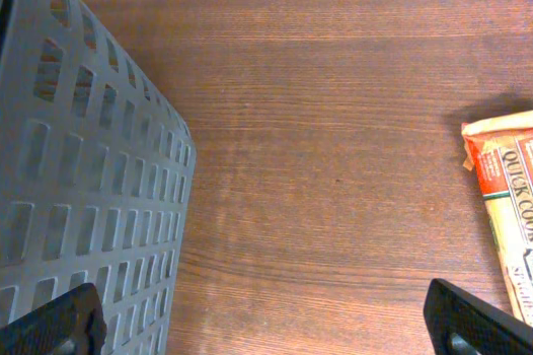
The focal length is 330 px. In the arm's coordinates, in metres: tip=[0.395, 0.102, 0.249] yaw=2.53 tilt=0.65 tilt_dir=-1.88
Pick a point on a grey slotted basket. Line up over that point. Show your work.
Grey slotted basket: pixel (72, 218)
Going straight down, the gripper lands at: (317, 254)
Gap right in the picture ≈ -0.114 m
Gap up in the picture ≈ 0.025 m
Picture right, in the arm's axes = (cos(yaw), sin(yaw)) = (cos(2.53), sin(2.53)) = (-0.819, 0.574)
Picture up, in the arm's axes = (-sin(yaw), cos(yaw)) = (-0.574, -0.819)
Move = gap right · picture right + gap up · picture up = -0.114 · (-0.819, 0.574) + 0.025 · (-0.574, -0.819) = (0.079, -0.086) m
New position = tip + move = (0.395, 0.102) + (0.079, -0.086) = (0.474, 0.016) m
Length of the move = √(0.079² + (-0.086)²) = 0.117 m
Lined up to begin with (within 0.02 m)? 0.117 ≥ 0.02, so no
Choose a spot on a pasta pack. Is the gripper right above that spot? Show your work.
Pasta pack: pixel (524, 146)
Going straight down, the gripper lands at: (317, 254)
Gap right in the picture ≈ 0.187 m
Gap up in the picture ≈ 0.099 m
Picture right, in the arm's axes = (cos(yaw), sin(yaw)) = (cos(2.53), sin(2.53)) = (-0.819, 0.574)
Picture up, in the arm's axes = (-sin(yaw), cos(yaw)) = (-0.574, -0.819)
Move = gap right · picture right + gap up · picture up = 0.187 · (-0.819, 0.574) + 0.099 · (-0.574, -0.819) = (-0.210, 0.026) m
New position = tip + move = (0.395, 0.102) + (-0.210, 0.026) = (0.185, 0.128) m
Length of the move = √((-0.210)² + 0.026²) = 0.212 m
Lined up (within 0.02 m)? 0.212 ≥ 0.02, so no
